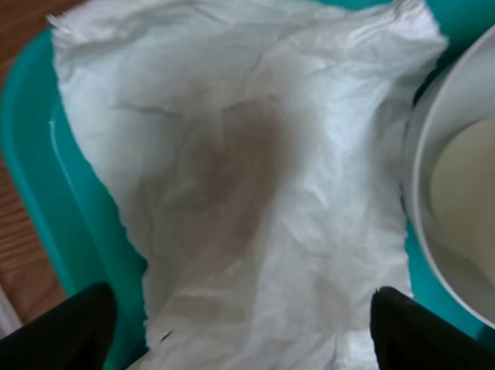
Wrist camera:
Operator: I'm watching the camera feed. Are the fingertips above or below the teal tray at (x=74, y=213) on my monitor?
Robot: below
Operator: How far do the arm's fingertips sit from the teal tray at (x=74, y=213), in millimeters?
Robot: 111 mm
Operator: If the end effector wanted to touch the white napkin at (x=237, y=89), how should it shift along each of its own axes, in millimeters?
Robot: left by 2 mm, up by 40 mm, forward by 79 mm
